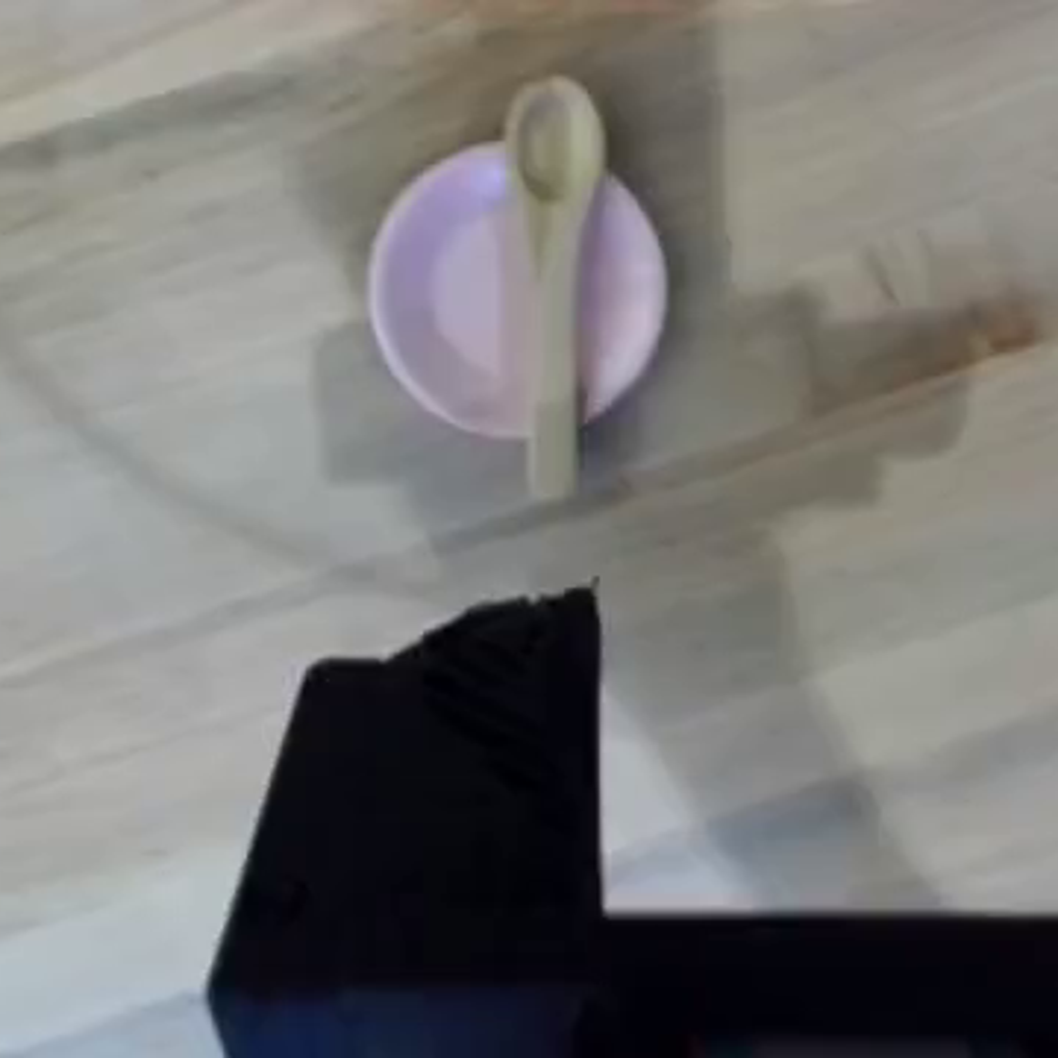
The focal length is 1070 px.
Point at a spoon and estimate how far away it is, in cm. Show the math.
Position in the image: (556, 127)
Edge pixels: (555, 80), (555, 498)
Apparent size = 498 - 80 = 418 px
Real size: about 10.7 cm
Depth = focal length * real size / apparent size = 1070 * 10.7 / 418 = 27.4 cm
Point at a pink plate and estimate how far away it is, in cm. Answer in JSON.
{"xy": [451, 268], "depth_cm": 28.2}
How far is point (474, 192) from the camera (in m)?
0.272
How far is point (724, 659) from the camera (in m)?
0.350
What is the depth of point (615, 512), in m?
0.324
